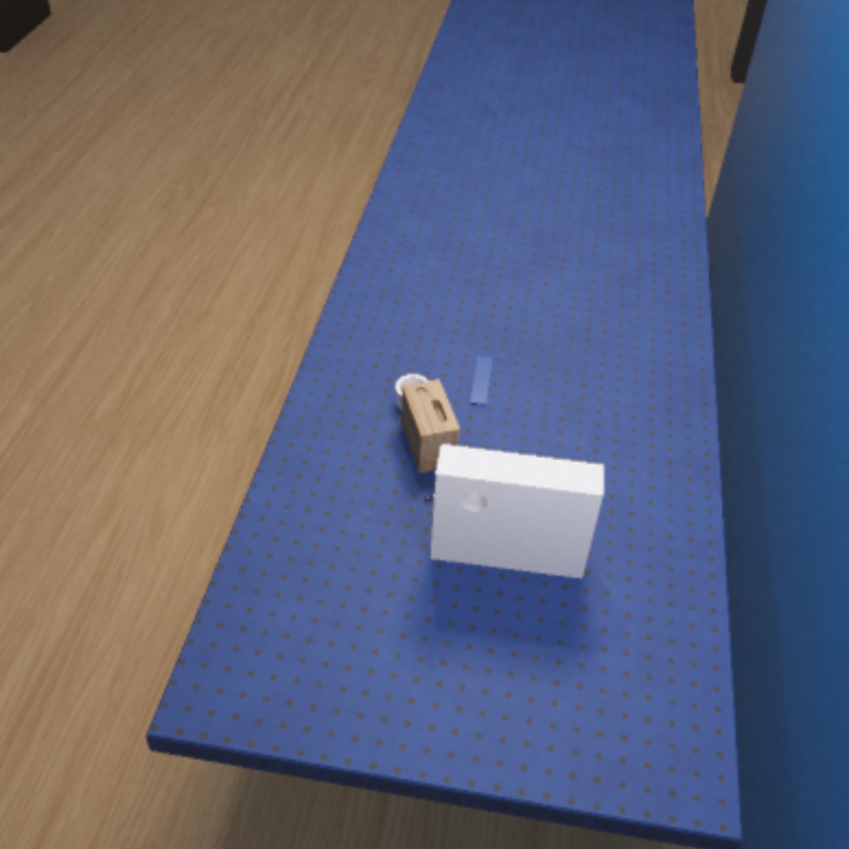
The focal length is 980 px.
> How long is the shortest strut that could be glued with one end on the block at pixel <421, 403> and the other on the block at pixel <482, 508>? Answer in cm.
8
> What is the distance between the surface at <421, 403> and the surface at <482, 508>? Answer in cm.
18
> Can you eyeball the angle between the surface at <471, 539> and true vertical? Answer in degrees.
0
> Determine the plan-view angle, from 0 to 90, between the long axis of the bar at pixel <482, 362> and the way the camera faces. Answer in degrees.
6
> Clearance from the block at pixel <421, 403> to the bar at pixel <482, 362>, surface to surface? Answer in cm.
4
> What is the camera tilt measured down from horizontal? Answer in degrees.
46
